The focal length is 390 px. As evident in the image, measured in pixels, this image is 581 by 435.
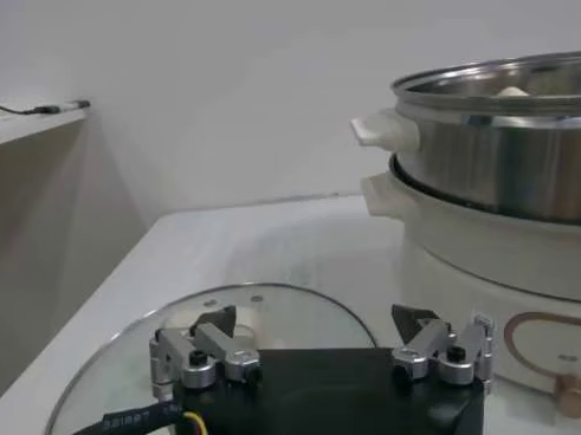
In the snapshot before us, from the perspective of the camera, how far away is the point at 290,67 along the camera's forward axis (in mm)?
637

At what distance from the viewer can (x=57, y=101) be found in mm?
675

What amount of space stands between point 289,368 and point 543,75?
0.439 metres

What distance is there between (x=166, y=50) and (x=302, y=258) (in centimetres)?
40.6

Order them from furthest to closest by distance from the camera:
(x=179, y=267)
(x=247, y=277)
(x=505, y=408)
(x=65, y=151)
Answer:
1. (x=65, y=151)
2. (x=179, y=267)
3. (x=247, y=277)
4. (x=505, y=408)

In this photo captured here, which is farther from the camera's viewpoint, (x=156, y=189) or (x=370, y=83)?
(x=156, y=189)

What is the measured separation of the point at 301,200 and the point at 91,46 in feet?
1.419

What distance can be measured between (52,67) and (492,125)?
27.37 inches

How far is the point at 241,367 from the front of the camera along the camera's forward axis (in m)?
0.149

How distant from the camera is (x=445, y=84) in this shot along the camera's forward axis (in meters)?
0.416

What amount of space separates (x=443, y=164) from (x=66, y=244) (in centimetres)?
76.3

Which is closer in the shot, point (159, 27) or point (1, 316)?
point (159, 27)

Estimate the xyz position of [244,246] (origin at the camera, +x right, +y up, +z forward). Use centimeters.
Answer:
(-6.9, -4.3, 58.3)

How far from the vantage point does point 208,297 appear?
0.456m

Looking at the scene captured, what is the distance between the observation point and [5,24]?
0.629 metres

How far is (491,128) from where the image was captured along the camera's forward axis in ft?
0.771

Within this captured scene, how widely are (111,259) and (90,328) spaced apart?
0.380 m

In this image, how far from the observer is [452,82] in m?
0.420

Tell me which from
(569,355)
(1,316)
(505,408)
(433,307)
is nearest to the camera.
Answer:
(569,355)

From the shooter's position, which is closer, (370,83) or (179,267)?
(179,267)

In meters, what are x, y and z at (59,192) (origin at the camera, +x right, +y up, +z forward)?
(-0.440, 0.048, 0.741)

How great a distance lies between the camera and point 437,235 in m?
0.304

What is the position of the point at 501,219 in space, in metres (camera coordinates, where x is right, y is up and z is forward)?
(0.134, -0.001, 0.246)
